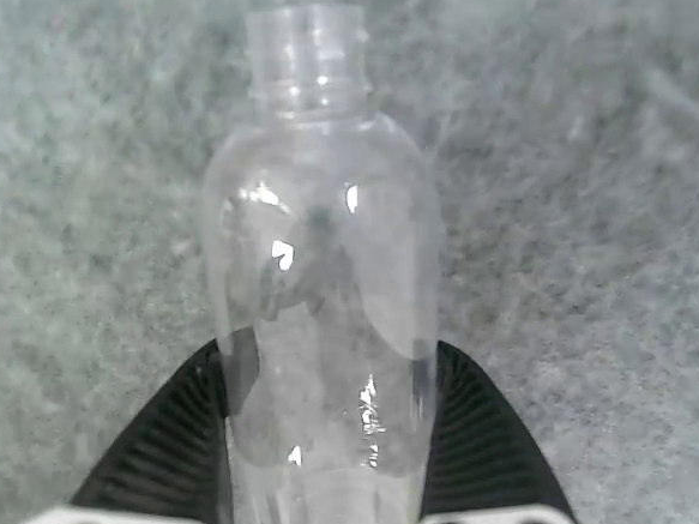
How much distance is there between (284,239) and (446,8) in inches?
2.41

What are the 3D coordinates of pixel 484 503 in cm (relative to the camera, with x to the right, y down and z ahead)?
(2.1, 3.7, 8.4)

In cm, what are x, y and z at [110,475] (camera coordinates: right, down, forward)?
(-3.7, 3.3, 8.5)

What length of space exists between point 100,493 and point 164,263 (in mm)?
68

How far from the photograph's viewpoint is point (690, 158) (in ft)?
0.423

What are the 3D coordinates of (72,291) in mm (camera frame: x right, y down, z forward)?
(-72, 8, 142)

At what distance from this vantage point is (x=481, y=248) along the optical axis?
138 millimetres

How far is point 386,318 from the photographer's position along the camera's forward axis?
0.422 ft

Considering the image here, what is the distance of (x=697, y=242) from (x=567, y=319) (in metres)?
0.037

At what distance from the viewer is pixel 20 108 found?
126mm

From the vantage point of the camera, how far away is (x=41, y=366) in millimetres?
150

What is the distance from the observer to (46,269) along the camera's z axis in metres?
0.140

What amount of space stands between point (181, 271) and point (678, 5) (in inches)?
5.14

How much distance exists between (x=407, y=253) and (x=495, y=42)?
5.1 cm

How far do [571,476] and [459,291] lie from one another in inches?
2.89

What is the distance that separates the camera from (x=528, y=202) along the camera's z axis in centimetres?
13.3

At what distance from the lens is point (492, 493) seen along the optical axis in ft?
0.280

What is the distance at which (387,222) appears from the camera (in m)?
0.122
